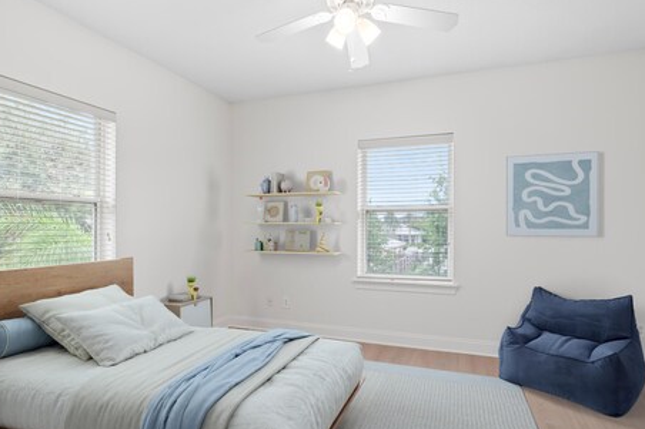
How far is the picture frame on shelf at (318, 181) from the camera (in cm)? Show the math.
Endpoints: (305, 181), (332, 181)
True size: about 29.8 cm
Apparent size = 332 - 305 = 27 px
Focal length: about 380 px
Depth = focal length * true size / apparent size = 380 * 29.8 / 27 = 419.4 cm
